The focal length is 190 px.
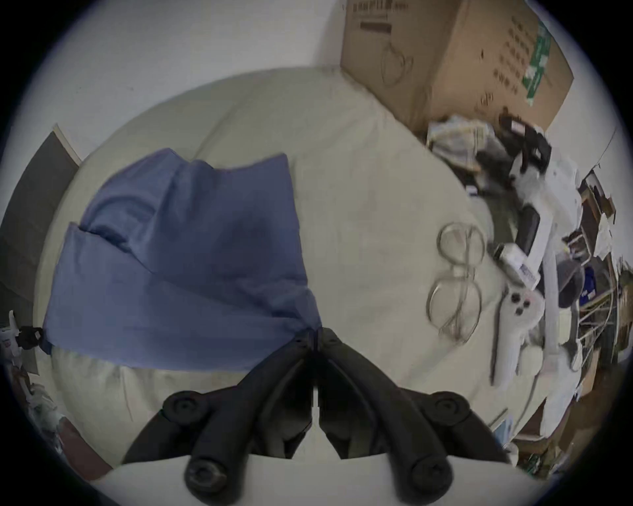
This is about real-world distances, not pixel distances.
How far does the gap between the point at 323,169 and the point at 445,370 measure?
0.266 meters

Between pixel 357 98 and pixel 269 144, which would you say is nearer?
pixel 269 144

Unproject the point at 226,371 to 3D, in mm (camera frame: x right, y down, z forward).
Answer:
(-76, 99, 125)

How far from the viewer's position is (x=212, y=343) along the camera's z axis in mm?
131

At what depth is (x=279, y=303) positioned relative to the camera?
0.149 metres

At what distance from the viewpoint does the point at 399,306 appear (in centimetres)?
15.8

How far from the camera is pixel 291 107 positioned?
0.971 ft

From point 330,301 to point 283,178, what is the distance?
14.8 centimetres

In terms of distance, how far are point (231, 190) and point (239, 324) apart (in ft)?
0.473

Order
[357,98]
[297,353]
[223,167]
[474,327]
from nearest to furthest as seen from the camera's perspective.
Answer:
[297,353]
[474,327]
[223,167]
[357,98]

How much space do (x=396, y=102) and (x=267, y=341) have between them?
48.8cm

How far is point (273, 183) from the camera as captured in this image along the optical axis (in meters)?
0.200

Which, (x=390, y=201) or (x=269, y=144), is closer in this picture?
(x=390, y=201)

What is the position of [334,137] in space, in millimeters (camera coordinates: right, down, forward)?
(28, -177, 251)

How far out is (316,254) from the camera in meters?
0.175

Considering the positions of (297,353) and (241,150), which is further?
(241,150)

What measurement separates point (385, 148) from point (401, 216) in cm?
13.1

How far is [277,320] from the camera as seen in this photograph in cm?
14.4

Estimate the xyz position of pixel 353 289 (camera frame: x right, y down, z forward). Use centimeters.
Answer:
(3.4, 3.2, 16.3)

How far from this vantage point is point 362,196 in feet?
0.673

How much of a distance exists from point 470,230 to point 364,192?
0.515 feet

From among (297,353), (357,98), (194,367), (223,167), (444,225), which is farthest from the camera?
(357,98)

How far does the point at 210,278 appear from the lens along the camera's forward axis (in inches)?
6.17
